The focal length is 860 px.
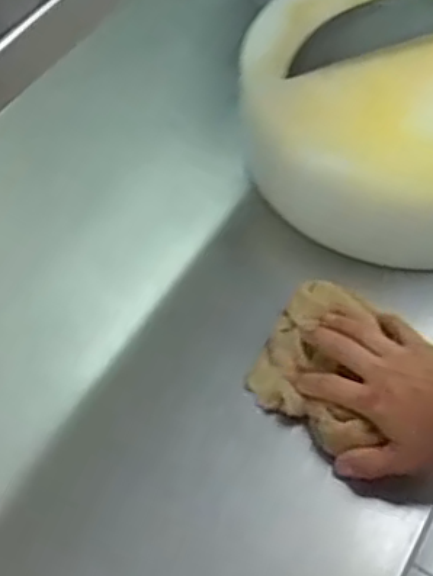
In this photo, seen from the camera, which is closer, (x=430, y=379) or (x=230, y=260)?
(x=430, y=379)

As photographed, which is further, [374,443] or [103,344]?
[103,344]

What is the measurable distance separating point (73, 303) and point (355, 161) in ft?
1.04

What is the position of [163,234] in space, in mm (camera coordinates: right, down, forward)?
(-55, -56, 889)

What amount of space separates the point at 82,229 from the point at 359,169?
11.01 inches

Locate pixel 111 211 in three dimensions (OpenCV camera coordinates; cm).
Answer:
(-10.7, -7.8, 86.8)

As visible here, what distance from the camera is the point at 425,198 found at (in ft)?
2.63

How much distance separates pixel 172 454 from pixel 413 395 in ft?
0.73

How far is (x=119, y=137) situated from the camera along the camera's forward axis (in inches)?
34.72

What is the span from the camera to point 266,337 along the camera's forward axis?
80.8cm

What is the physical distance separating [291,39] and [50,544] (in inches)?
21.30

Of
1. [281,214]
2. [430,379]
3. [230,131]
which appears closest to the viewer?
[430,379]

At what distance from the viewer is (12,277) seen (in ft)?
2.82

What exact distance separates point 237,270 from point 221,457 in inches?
7.00

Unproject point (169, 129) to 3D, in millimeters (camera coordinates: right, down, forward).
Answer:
(-51, -171, 920)

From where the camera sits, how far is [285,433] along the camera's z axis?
760mm

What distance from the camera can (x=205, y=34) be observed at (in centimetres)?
98.5

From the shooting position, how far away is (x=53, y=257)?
2.824 feet

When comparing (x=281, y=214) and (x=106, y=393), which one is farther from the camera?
(x=281, y=214)

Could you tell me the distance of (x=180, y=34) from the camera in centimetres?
95.9

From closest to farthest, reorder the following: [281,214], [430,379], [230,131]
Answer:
[430,379], [281,214], [230,131]

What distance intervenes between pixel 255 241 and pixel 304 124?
0.412 ft

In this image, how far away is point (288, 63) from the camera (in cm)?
88.4
